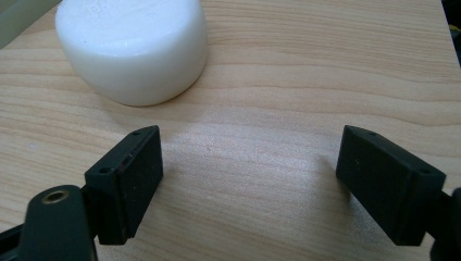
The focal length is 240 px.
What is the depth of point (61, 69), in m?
0.134
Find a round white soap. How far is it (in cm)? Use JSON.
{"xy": [133, 41], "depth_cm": 9.3}
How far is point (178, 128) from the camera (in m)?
0.115
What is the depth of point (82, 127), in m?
0.116
